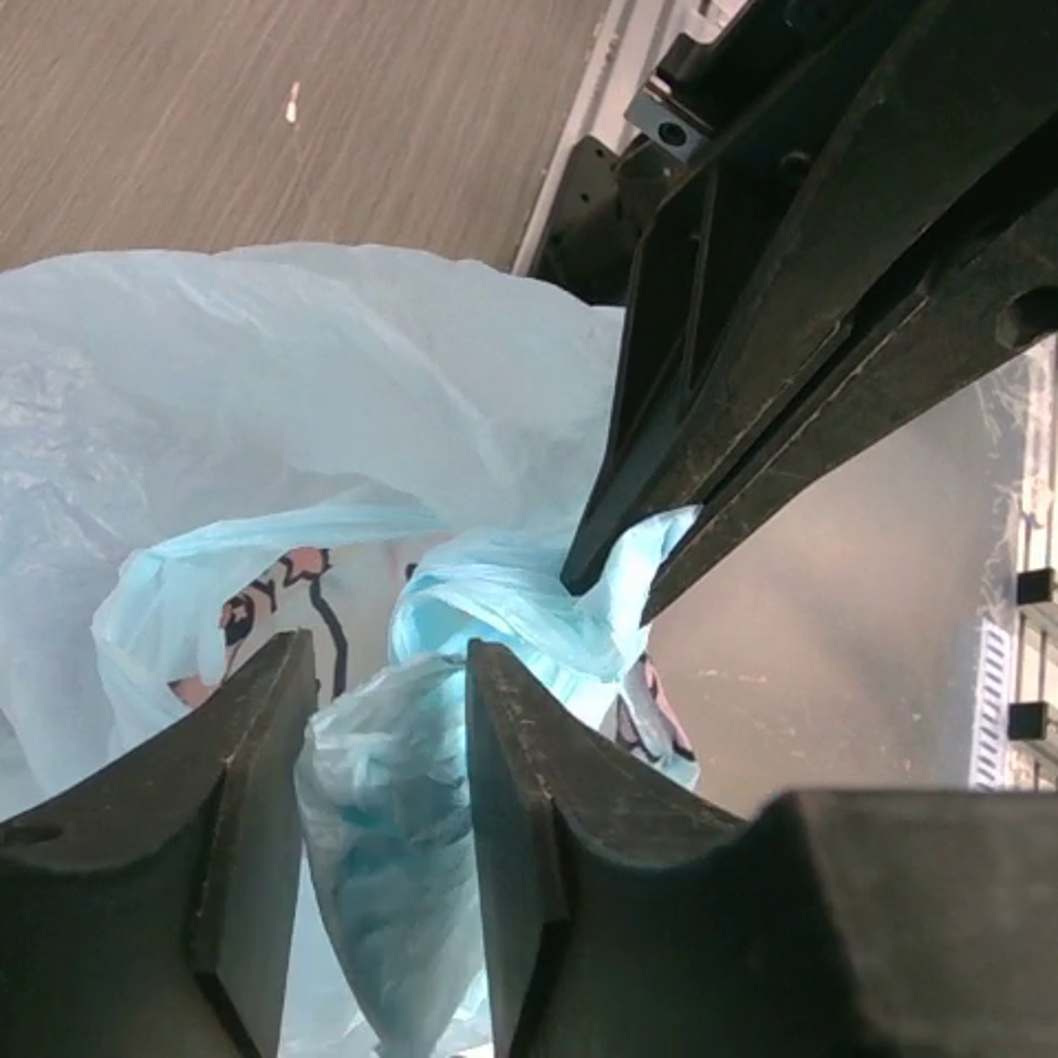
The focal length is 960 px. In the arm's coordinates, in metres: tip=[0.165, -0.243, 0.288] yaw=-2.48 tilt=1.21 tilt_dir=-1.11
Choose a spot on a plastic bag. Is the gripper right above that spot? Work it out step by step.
Plastic bag: at (144, 430)
Spot straight below the gripper: (380, 649)
Offset right in the picture ~ -0.019 m
Offset up in the picture ~ 0.070 m
Picture right, in the arm's axes = (cos(yaw), sin(yaw)) = (cos(-2.48), sin(-2.48)) = (-0.789, -0.614)
Picture up, in the arm's axes = (-sin(yaw), cos(yaw)) = (0.614, -0.789)
Move = offset right * picture right + offset up * picture up = -0.019 * (-0.789, -0.614) + 0.070 * (0.614, -0.789) = (0.058, -0.044) m
Goal = tip + move = (0.165, -0.243) + (0.058, -0.044) = (0.223, -0.287) m
Length of the move = sqrt(0.058**2 + (-0.044)**2) = 0.073 m
Lined up (within 0.02 m)? 0.073 >= 0.02, so no
